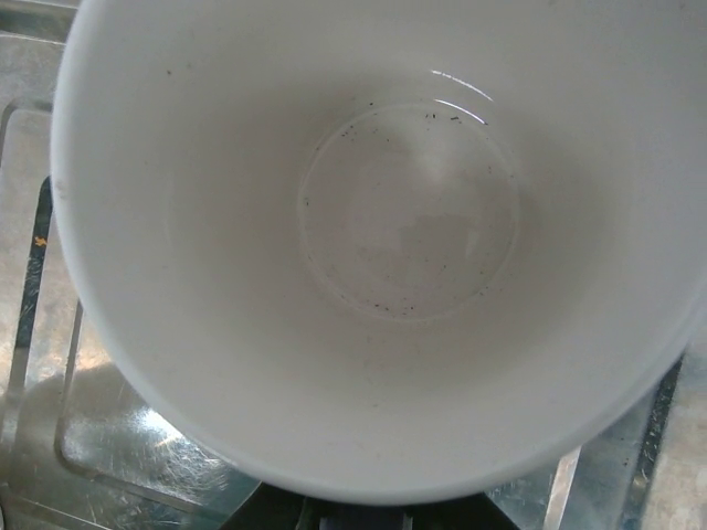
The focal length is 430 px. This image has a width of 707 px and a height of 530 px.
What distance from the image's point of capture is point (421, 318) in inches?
5.00

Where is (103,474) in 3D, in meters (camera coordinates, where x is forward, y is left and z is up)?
(0.158, 0.094, -0.077)

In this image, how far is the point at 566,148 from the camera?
9.4 centimetres

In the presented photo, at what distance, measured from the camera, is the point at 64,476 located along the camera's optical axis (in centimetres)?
16.1

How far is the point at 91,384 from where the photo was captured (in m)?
0.158

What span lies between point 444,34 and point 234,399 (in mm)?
86

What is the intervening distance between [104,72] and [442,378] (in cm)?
7.4

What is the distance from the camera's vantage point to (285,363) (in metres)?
0.078

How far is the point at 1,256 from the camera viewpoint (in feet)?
0.532

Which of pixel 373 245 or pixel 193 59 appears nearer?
pixel 193 59

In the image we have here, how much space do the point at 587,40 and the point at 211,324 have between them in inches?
3.18

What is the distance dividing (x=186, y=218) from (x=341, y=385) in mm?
43

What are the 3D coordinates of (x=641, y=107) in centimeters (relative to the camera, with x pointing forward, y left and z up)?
(7.0, -4.7, 2.6)

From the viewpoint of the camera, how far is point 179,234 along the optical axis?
7.9cm

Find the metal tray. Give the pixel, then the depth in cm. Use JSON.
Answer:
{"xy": [44, 364], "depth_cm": 16.1}

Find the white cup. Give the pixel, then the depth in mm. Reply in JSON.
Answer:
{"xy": [408, 221], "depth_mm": 128}

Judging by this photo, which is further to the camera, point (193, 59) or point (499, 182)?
point (499, 182)

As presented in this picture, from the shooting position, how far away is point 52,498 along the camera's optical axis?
162 millimetres

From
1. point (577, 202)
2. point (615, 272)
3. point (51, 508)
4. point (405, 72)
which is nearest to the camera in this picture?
point (615, 272)
